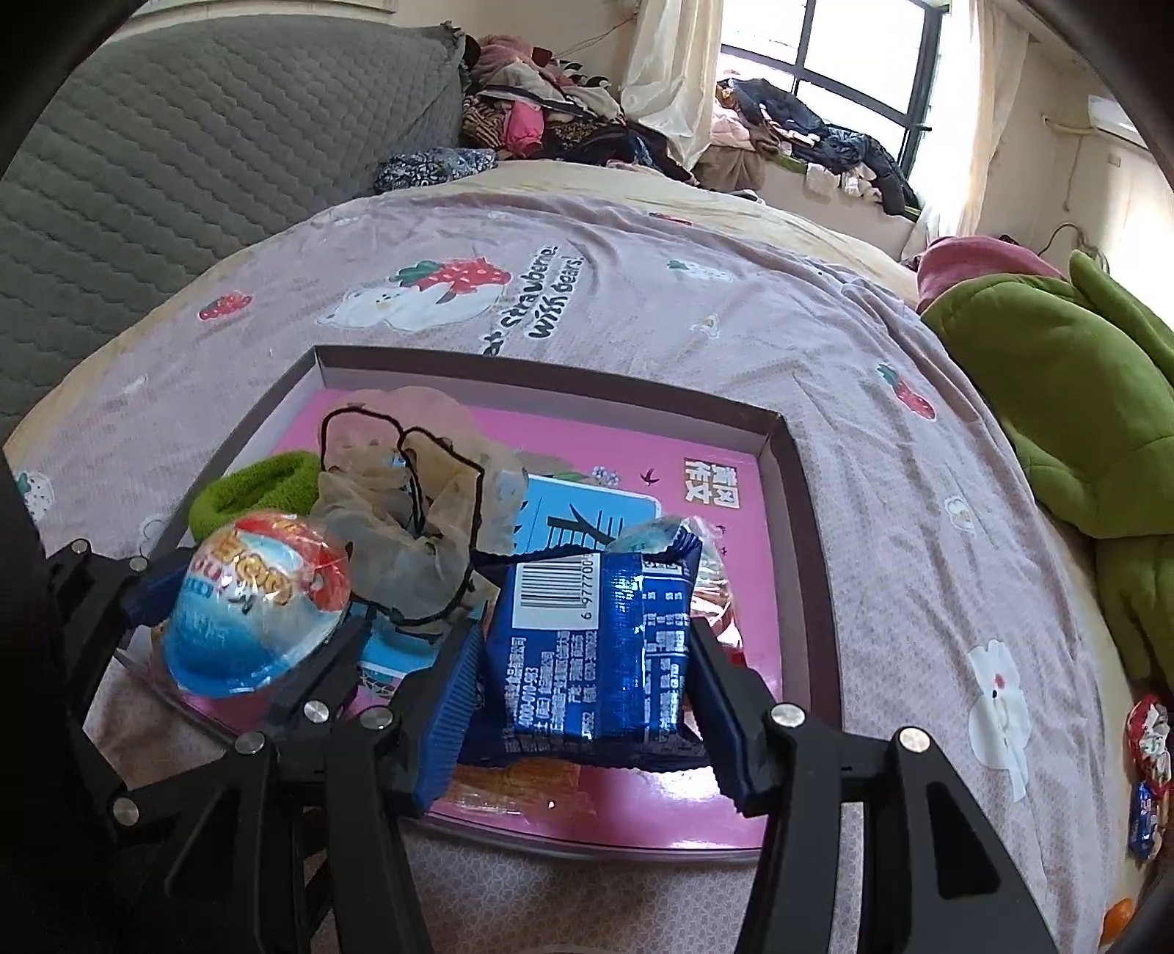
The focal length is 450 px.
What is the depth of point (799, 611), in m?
0.179
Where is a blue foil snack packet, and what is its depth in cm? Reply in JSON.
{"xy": [585, 664], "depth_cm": 10.1}
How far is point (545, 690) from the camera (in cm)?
9.7
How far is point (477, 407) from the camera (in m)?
0.256
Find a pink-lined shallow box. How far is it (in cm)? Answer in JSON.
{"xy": [715, 459], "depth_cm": 24.8}
